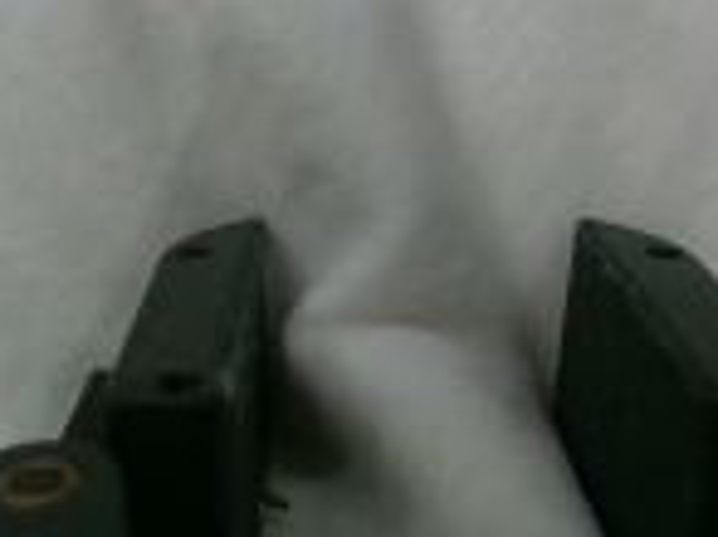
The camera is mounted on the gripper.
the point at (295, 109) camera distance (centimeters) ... 12.1
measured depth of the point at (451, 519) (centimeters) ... 9.3
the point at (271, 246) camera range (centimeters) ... 11.8
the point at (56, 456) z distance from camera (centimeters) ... 7.1
